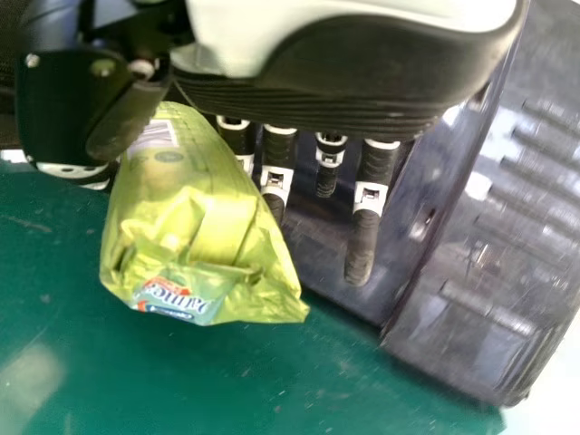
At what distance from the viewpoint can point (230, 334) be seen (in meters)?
0.16

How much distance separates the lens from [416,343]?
0.573ft

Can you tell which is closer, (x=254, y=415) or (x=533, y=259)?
(x=254, y=415)

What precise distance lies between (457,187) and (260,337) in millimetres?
140

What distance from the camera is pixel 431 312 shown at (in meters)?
0.17

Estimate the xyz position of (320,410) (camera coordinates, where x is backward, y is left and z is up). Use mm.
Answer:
(-128, -8, -95)

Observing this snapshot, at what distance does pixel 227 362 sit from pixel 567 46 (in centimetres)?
25.7

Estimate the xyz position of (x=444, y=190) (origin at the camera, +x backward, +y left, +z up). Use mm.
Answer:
(-201, -91, 3)

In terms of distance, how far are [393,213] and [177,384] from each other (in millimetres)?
162

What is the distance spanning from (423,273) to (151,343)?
0.14 m

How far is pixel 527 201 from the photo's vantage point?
0.16 meters

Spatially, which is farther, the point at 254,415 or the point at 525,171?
the point at 525,171

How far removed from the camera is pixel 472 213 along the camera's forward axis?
170 millimetres

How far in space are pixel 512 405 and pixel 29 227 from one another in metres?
0.32

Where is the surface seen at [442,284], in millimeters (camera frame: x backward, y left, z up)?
(-173, -79, -50)

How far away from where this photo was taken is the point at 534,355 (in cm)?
14.9

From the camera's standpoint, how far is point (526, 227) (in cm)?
15.7

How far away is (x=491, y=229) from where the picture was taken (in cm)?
16.4

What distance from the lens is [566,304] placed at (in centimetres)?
14.5

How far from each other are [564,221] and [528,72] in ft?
0.29
